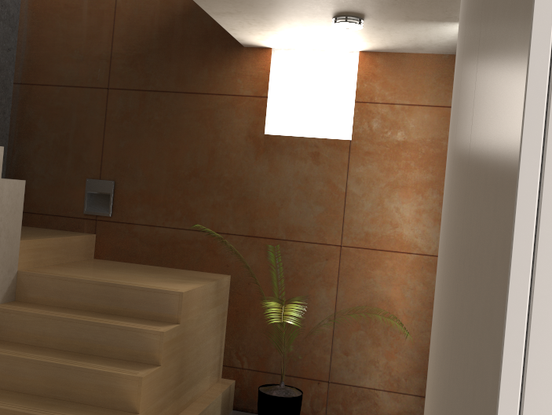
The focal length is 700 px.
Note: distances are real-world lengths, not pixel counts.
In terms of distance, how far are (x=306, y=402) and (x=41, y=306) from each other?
1.90 m

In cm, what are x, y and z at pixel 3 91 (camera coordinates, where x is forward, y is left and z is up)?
(510, 204, 87)

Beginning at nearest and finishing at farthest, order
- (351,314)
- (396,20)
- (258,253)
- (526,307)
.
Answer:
(526,307) → (396,20) → (351,314) → (258,253)

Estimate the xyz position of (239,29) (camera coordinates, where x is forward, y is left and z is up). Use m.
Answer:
(4.34, 0.23, 1.12)

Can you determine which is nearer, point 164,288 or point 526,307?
point 526,307

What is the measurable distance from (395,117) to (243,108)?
104 cm

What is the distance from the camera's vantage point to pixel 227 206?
16.0 ft

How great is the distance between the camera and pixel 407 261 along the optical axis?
15.2ft

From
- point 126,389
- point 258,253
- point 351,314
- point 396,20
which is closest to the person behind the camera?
point 126,389

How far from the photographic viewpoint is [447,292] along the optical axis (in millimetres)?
1844

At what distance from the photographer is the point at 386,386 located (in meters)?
4.65

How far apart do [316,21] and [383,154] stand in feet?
3.57

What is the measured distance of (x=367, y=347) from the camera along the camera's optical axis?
4676 mm

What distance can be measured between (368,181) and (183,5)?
5.99 ft

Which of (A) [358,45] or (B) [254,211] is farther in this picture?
(B) [254,211]

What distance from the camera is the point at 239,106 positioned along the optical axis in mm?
4856

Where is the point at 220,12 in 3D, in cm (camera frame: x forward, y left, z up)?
(395, 32, 112)

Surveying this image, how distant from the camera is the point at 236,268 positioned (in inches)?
191

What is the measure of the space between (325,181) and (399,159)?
20.0 inches

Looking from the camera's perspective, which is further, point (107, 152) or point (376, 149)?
point (107, 152)

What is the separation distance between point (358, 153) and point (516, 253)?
13.3 ft

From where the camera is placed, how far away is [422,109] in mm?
4604

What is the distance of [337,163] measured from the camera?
4715 millimetres
